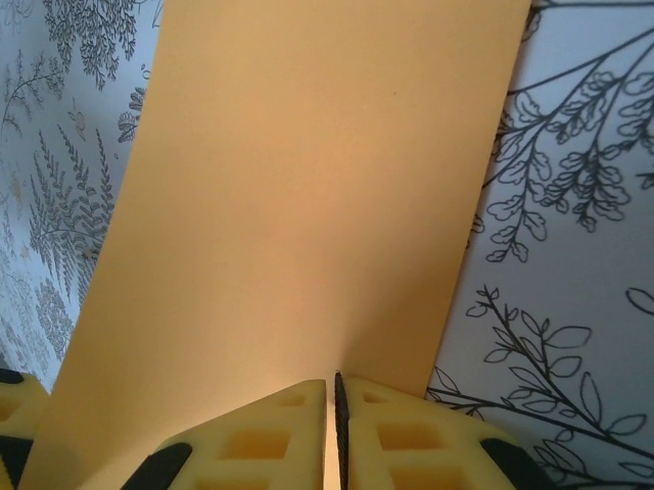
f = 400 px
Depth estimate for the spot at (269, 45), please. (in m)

0.088

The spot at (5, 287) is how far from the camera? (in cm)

32.8

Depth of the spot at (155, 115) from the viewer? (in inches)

4.7

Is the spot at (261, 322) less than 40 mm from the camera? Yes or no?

no

